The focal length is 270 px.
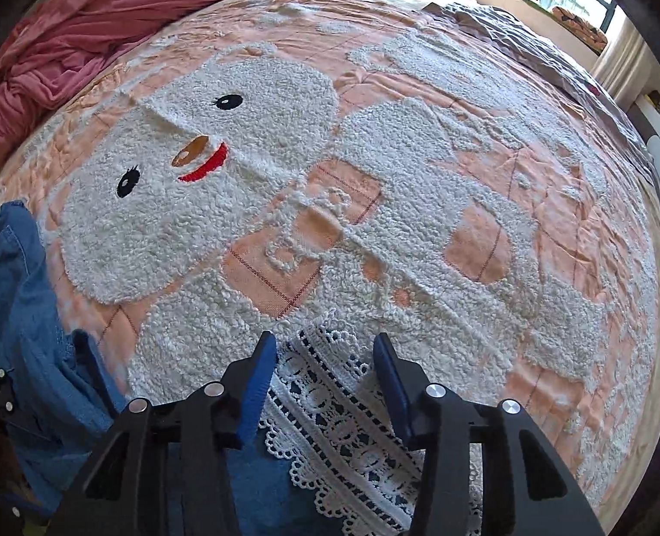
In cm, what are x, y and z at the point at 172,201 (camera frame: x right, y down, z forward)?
(-10.7, -4.6, 15.4)

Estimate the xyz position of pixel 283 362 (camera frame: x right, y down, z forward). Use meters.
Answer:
(-0.023, 0.046, 0.122)

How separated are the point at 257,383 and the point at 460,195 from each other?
0.163 metres

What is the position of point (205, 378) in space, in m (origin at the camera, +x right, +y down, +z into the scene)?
(-0.064, 0.057, 0.118)

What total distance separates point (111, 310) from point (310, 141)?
0.586 feet

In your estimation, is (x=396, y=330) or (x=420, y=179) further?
(x=420, y=179)

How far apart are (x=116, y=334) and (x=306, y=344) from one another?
0.398ft

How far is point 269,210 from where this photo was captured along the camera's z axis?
0.493ft

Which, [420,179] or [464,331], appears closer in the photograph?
[464,331]

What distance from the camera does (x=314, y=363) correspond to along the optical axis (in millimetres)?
122

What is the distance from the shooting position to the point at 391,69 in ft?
0.717

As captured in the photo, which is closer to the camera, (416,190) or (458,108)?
(416,190)

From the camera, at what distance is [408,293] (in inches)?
5.37

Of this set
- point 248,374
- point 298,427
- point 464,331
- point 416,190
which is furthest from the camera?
point 416,190

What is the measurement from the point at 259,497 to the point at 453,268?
0.162m

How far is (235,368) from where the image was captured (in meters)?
0.086

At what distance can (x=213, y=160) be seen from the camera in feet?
0.542

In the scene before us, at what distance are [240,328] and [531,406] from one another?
0.178 meters

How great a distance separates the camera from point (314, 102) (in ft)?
0.621

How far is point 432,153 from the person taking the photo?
17.2 centimetres

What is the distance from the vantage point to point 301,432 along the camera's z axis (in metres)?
0.106

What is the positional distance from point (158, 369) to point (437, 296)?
0.159m

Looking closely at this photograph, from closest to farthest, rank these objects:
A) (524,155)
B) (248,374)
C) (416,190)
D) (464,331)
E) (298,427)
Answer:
(248,374) < (298,427) < (464,331) < (416,190) < (524,155)
